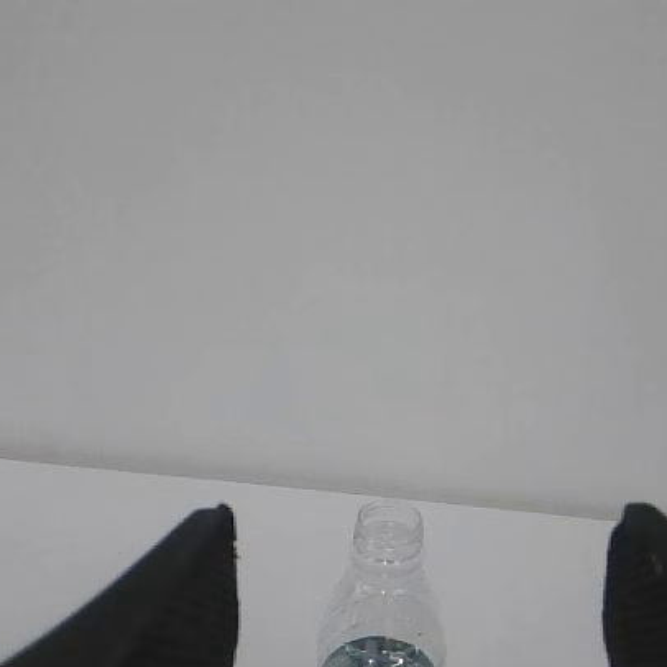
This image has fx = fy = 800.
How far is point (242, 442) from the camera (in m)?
0.66
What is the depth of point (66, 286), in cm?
61.4
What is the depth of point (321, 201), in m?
0.56
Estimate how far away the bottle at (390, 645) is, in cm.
35.2
